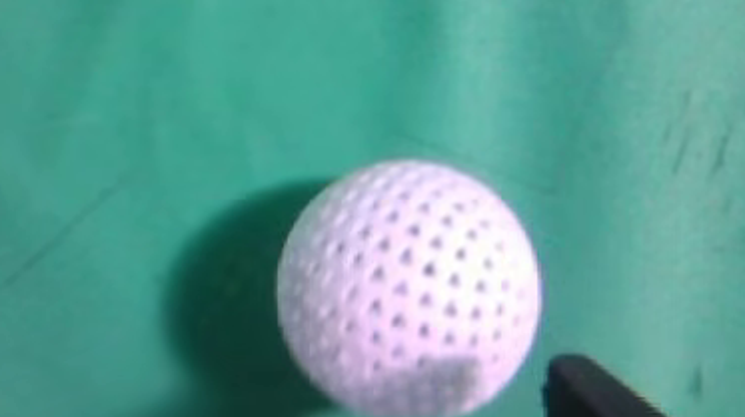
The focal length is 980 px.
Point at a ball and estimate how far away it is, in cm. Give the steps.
Pixel: (408, 288)
Edge pixels: (276, 290), (540, 290)
Apparent size = 540 - 276 = 264 px
Physical size ≈ 4.1 cm
Depth = focal length · physical size / apparent size = 980 · 4.1 / 264 = 15.2 cm
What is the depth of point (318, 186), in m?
0.182
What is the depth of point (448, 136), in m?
0.179
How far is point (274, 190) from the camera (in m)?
0.184
